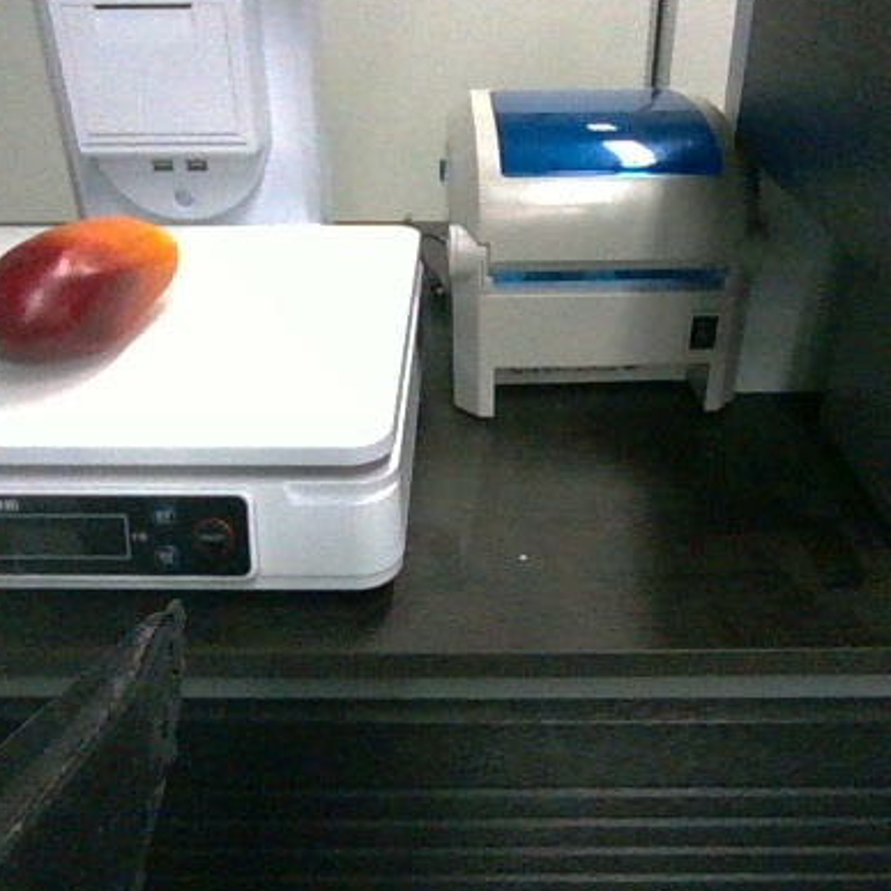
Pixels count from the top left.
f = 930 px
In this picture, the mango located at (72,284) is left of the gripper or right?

left

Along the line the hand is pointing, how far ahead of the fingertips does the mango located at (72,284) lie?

roughly 30.3 centimetres

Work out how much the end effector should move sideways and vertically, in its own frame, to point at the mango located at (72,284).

left by 18.7 centimetres, down by 8.0 centimetres

